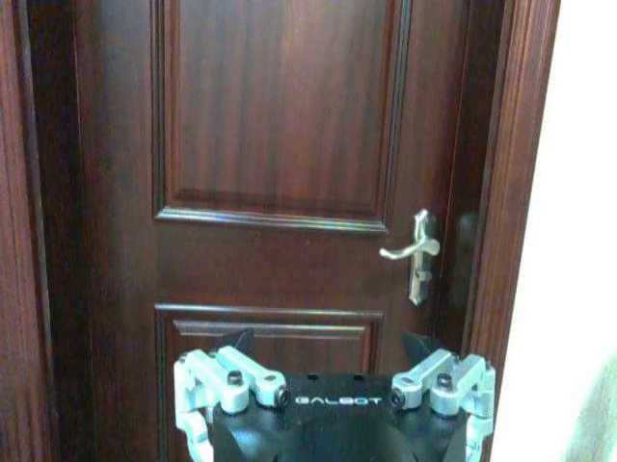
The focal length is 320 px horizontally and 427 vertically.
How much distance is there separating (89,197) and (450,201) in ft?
2.124

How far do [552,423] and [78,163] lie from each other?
92.5 centimetres

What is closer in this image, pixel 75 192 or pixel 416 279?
pixel 75 192

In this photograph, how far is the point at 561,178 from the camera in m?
0.526

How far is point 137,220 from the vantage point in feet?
1.803

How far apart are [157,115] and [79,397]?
391 mm

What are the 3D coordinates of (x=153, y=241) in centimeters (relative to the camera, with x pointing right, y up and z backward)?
(-28.2, -1.0, -55.7)

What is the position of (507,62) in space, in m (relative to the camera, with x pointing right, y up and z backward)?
(0.302, 0.199, -0.478)

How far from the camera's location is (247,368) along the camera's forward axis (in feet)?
0.448

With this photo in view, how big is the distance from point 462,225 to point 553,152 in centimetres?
16.8

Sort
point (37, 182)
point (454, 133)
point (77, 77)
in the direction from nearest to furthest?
point (37, 182) < point (77, 77) < point (454, 133)

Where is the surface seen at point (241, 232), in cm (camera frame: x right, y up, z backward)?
(-12.8, 0.2, -57.1)

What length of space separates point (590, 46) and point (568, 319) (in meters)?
0.350

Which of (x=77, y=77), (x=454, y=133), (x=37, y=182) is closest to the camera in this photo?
(x=37, y=182)

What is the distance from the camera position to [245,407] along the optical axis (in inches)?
4.96

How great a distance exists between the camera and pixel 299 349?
2.015 feet

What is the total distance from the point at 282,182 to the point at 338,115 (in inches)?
5.35

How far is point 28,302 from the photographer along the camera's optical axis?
44.7 cm

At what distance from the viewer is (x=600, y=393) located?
0.594 meters

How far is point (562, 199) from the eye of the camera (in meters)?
0.532

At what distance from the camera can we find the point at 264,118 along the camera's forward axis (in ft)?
1.809

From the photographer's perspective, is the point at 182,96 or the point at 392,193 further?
the point at 392,193

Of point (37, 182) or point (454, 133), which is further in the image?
point (454, 133)
